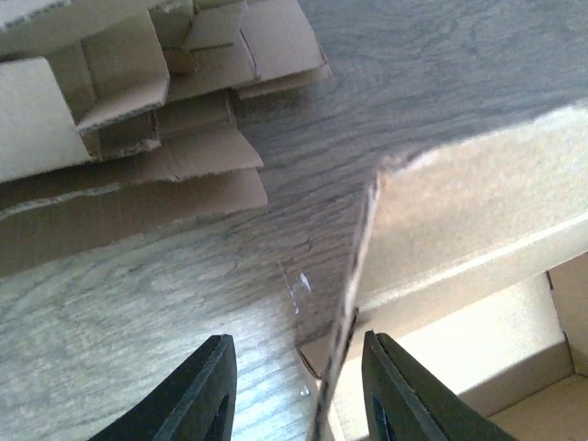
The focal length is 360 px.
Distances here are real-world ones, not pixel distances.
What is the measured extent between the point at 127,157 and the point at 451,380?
8.96 inches

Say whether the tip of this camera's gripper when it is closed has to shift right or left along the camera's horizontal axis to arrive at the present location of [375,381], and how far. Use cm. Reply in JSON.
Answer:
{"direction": "right", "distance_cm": 1.8}

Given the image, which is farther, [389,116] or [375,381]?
[389,116]

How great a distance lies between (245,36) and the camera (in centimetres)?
20.2

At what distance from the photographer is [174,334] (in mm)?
195

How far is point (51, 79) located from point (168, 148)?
0.244 feet

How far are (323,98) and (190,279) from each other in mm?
137

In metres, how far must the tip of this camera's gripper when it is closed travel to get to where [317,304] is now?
0.122

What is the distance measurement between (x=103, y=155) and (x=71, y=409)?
5.39 inches

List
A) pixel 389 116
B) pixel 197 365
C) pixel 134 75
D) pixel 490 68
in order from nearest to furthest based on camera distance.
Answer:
pixel 197 365 < pixel 134 75 < pixel 389 116 < pixel 490 68

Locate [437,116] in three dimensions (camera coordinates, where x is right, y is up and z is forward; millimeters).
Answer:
(97, 74, 247)

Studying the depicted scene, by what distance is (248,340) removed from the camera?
20.4 cm

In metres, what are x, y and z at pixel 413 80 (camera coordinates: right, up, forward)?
(0.079, 0.098, 0.245)

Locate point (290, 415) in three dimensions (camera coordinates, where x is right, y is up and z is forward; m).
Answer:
(-0.004, -0.111, 0.207)

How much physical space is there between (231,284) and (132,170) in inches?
3.42

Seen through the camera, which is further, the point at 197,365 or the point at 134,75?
the point at 134,75

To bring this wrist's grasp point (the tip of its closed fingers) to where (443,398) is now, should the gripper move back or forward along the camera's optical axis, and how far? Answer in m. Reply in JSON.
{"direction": "back", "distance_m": 0.036}

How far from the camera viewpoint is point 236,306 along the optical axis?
20.4 cm

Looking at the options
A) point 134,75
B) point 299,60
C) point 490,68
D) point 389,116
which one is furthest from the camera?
point 490,68

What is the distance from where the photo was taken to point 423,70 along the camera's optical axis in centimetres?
24.7

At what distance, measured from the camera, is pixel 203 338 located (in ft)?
0.651

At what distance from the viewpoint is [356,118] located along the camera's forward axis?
232 millimetres

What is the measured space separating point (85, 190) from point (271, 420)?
0.515ft

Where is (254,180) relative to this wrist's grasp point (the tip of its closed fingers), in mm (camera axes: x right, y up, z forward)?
(-22, 57, 88)

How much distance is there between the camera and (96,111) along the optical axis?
0.112m

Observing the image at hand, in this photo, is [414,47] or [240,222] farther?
[414,47]

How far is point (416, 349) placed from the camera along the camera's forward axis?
22.7 centimetres
